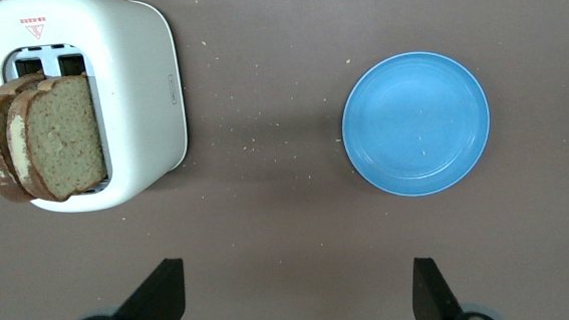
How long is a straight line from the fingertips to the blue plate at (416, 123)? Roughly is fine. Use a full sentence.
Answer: From the end effector fingertips to the blue plate at (416, 123) it is 41 centimetres.
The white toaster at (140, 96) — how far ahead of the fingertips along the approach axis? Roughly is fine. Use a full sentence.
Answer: Projected onto the approach axis, the distance from the fingertips to the white toaster at (140, 96) comes to 25 centimetres.
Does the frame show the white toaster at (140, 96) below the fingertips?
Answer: No.
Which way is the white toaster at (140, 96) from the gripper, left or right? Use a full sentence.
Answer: Relative to my fingers, the white toaster at (140, 96) is on my left.
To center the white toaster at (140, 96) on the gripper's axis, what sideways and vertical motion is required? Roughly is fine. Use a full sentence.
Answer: In the gripper frame, pointing the fingers straight at the white toaster at (140, 96) calls for a shift of 18 centimetres to the left and 6 centimetres up.
